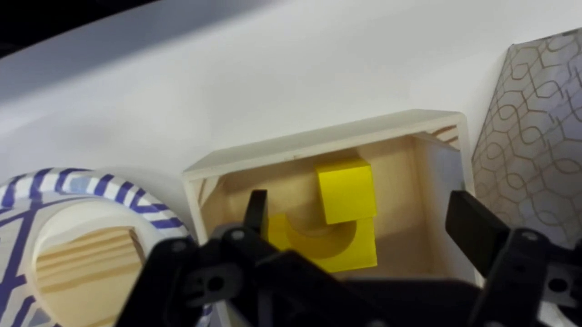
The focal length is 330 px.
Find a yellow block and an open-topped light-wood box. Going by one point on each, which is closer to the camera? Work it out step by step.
Yellow block: at (346, 185), depth ≈ 17.9 cm
Open-topped light-wood box: at (411, 142), depth ≈ 20.9 cm
Depths: 17.9 < 20.9
Closer to the camera: yellow block
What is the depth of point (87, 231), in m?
0.210
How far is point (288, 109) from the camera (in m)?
0.206
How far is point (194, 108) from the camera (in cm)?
20.5
